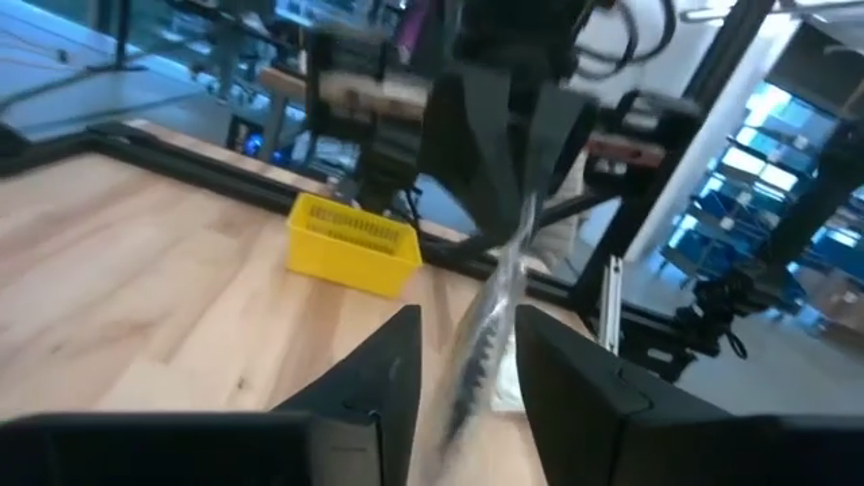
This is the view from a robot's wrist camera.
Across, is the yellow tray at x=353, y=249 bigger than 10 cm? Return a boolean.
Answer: True
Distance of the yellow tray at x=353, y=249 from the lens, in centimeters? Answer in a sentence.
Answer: It's about 47.6 cm away.
